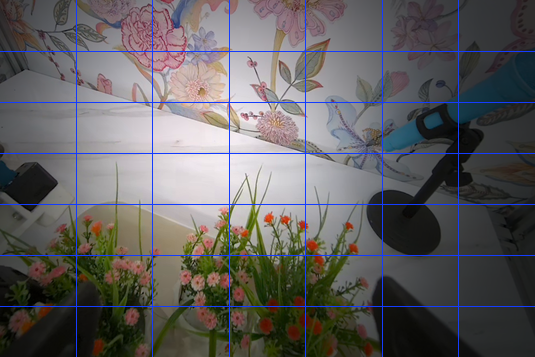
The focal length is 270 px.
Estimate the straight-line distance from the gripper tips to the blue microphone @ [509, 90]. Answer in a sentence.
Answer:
The distance separating the blue microphone @ [509, 90] from the fingertips is 36.5 centimeters.
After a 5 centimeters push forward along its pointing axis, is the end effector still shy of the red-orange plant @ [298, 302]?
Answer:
yes
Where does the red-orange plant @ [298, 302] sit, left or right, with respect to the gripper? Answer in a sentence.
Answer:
With the gripper as reference, the red-orange plant @ [298, 302] sits to the right.
